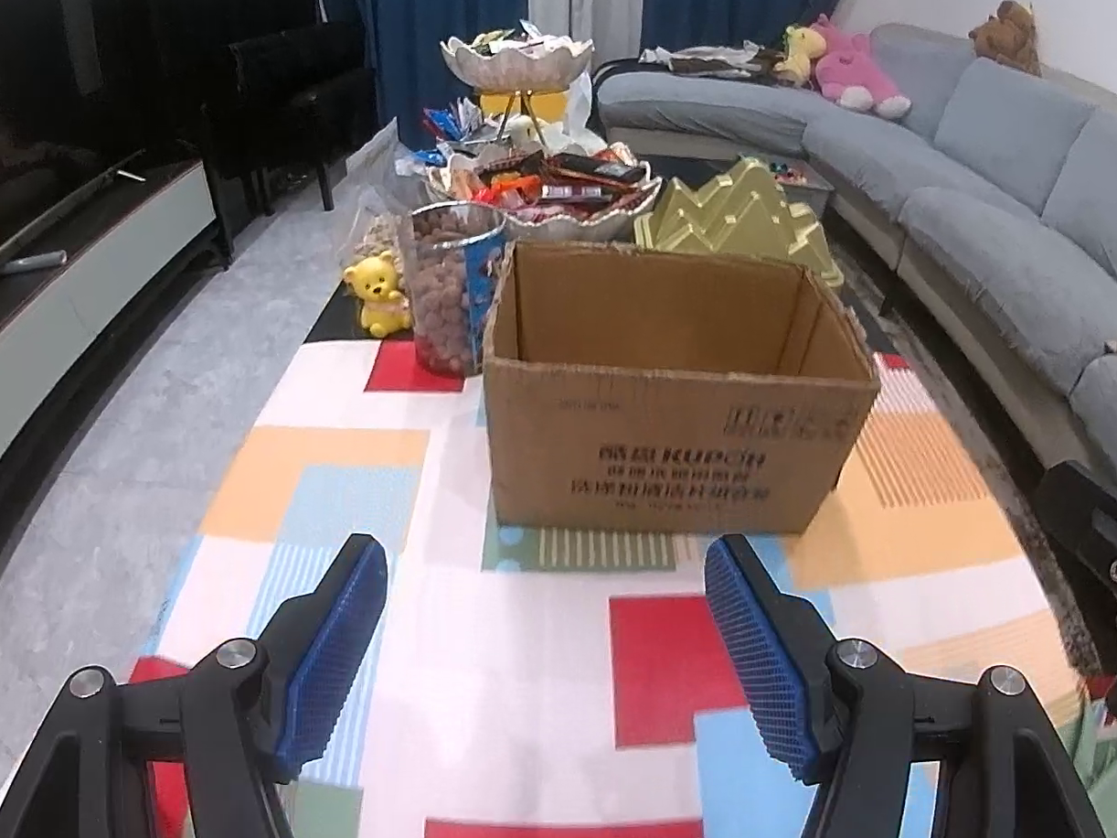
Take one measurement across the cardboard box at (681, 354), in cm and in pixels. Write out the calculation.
Real span ~ 19.9 cm
Edges: (674, 530), (686, 255)
Span in pixels = sqrt((686 - 674)**2 + (530 - 255)**2) = 275 px
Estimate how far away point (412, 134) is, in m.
2.44
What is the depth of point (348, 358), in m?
0.55
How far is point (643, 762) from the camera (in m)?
0.27
